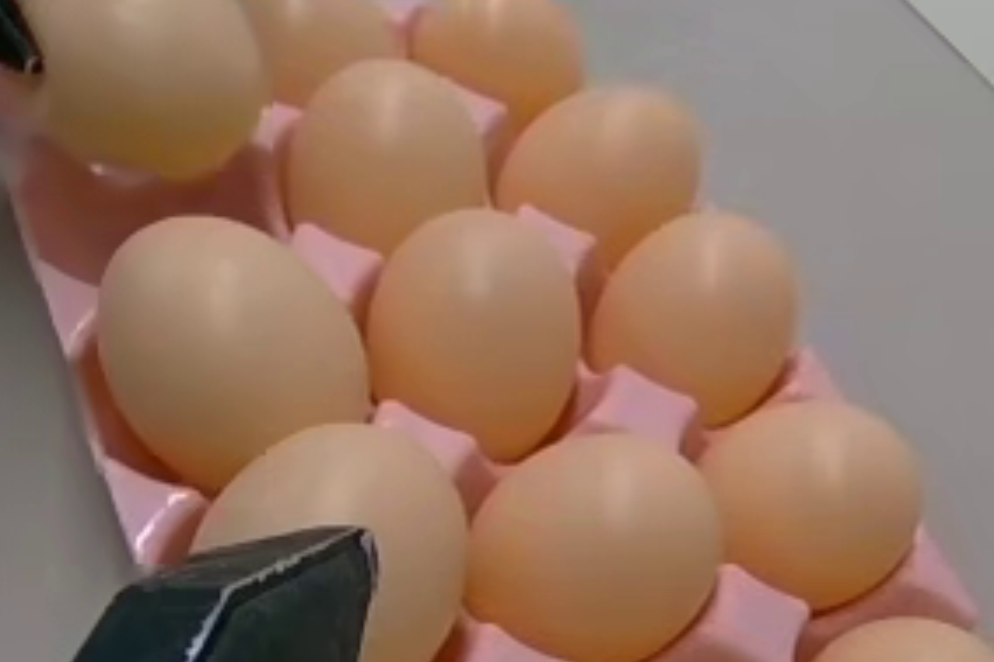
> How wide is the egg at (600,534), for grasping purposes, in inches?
~1.6 inches.
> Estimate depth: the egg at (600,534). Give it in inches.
~8.8 inches.
